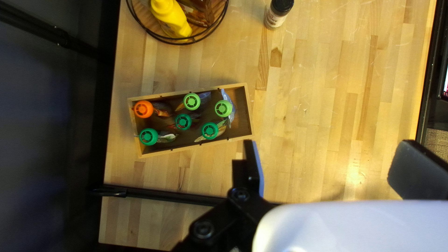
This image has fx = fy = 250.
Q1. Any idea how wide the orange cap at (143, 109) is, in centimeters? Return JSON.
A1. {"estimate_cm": 3.4}

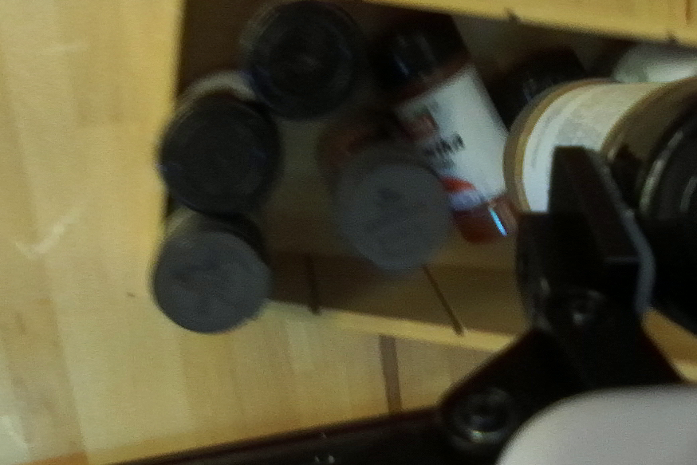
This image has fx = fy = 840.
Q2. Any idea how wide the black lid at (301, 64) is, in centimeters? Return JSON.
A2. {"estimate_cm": 4.2}

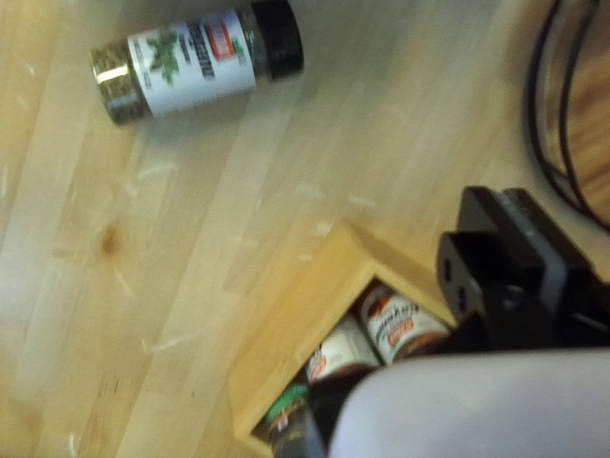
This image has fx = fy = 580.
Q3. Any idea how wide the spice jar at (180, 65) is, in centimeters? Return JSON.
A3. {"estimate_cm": 4.2}

